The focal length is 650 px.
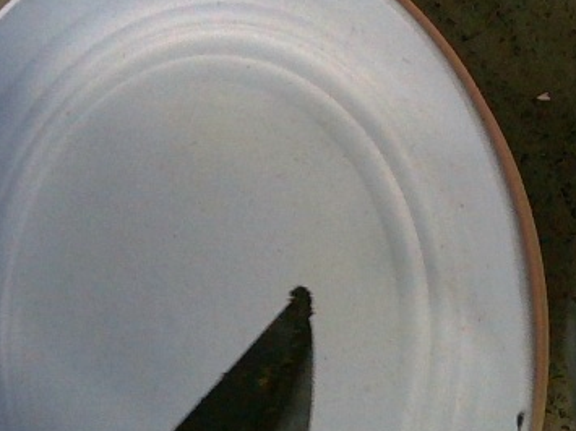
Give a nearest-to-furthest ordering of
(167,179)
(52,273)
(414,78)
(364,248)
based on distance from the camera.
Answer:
(414,78)
(364,248)
(167,179)
(52,273)

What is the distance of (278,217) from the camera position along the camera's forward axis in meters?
0.185

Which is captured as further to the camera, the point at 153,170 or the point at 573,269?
the point at 153,170

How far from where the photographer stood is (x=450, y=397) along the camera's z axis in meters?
0.150

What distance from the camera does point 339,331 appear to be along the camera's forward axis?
6.80 inches

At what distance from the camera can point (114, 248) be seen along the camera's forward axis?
21.8 cm

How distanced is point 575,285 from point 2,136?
0.193 m

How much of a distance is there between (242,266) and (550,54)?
0.104m

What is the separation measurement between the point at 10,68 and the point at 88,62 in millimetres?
26

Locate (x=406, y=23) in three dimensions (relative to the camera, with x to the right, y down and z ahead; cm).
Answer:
(2.6, -4.3, 14.1)

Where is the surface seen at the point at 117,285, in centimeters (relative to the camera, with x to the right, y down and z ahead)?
(-5.3, 2.2, 21.7)

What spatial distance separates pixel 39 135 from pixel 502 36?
159 millimetres

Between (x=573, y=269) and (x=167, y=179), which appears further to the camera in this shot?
(x=167, y=179)

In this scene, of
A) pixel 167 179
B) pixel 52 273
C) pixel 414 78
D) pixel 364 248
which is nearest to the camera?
pixel 414 78

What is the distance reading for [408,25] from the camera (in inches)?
5.52

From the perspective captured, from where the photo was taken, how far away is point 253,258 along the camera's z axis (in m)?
0.189

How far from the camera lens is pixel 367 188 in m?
0.171

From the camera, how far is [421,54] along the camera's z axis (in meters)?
0.141

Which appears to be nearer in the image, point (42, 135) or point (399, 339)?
point (399, 339)

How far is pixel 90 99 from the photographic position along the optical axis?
225mm

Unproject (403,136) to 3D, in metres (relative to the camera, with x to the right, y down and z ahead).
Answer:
(0.029, -0.020, 0.159)

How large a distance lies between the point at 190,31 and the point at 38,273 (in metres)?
0.101
